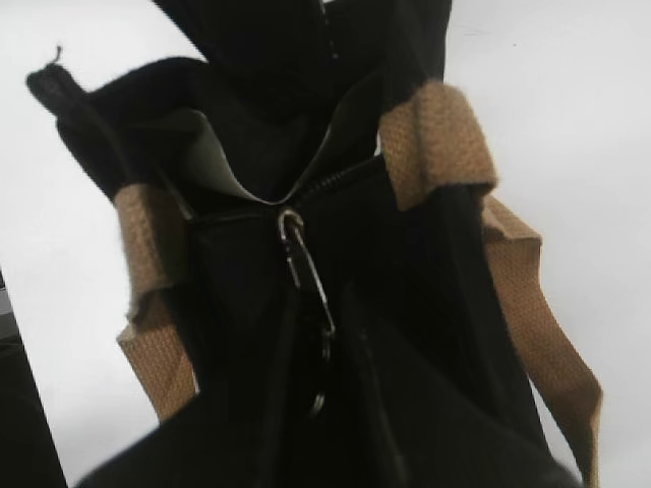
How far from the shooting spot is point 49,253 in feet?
1.09

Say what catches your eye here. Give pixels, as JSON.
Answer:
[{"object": "zipper", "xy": [336, 179]}]

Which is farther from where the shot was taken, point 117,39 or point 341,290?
point 117,39

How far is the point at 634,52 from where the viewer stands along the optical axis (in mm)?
355

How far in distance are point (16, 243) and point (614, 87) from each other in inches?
16.57

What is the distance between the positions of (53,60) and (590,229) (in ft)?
1.26

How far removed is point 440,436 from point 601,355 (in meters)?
0.31

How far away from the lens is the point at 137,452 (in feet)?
0.20

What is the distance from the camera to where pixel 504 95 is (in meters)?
0.35

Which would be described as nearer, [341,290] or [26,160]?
[341,290]

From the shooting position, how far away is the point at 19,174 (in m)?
0.34

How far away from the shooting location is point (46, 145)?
345 mm

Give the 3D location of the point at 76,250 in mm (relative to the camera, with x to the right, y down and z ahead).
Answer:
(-166, 17, 333)

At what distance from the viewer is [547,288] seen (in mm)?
327

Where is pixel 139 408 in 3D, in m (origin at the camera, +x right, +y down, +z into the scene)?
(-0.118, 0.115, 0.316)

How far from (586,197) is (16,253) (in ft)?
1.25

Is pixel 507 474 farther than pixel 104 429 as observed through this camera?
No

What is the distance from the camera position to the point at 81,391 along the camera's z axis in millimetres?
319
